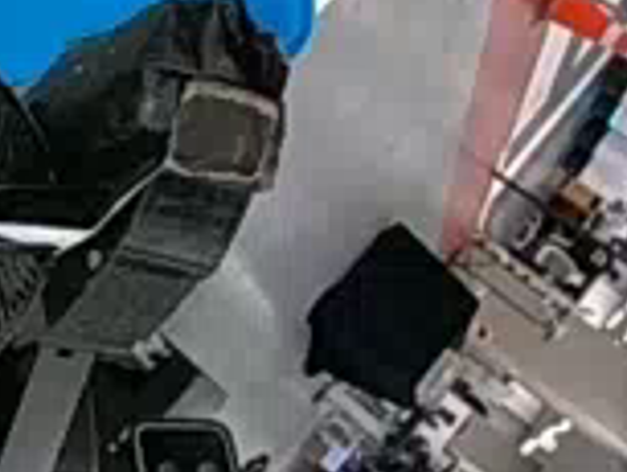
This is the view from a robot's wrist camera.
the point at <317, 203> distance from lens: 387 cm.
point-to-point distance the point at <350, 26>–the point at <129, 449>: 273 cm.
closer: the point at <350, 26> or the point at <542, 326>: The point at <350, 26>.
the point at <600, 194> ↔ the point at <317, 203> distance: 551 cm.
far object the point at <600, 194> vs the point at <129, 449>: The point at <600, 194>.
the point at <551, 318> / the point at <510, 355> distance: 49 cm.
